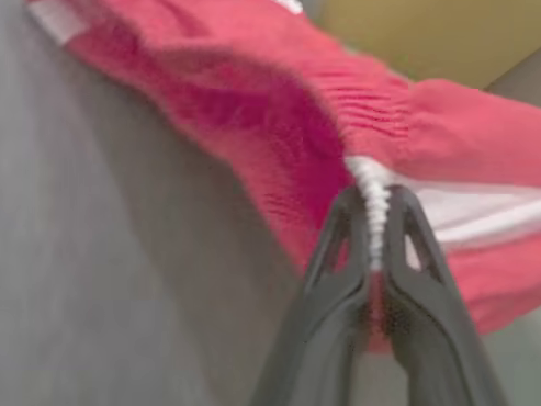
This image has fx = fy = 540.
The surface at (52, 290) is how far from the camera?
155 mm

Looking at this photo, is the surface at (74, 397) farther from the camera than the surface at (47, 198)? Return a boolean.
false

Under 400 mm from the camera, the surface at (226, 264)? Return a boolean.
true

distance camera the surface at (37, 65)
195 mm

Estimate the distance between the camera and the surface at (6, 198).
160 mm

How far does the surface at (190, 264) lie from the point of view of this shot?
189 mm

